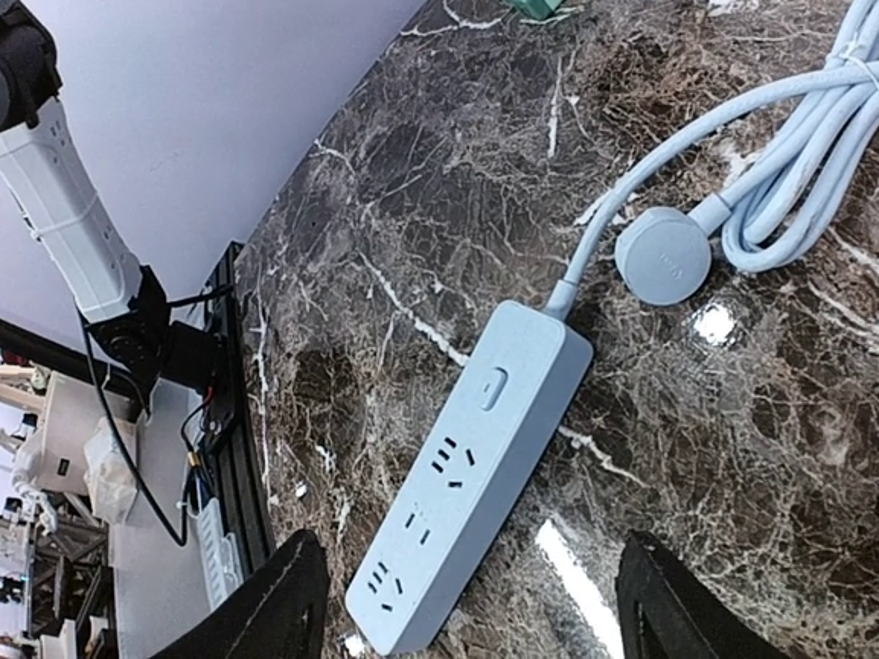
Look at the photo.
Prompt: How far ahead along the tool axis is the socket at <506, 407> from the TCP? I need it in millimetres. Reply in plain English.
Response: Ignoring sideways offset, the socket at <506, 407> is ahead of the fingertips along the tool axis by 105 millimetres.

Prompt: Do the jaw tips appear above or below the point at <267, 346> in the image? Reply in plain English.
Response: The jaw tips appear below the point at <267, 346> in the image.

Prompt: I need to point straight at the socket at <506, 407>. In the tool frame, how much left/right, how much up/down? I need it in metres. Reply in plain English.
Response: The alignment correction needed for the socket at <506, 407> in the gripper's frame is 0.012 metres to the right and 0.043 metres down.

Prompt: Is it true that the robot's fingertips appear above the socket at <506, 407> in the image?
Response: No.

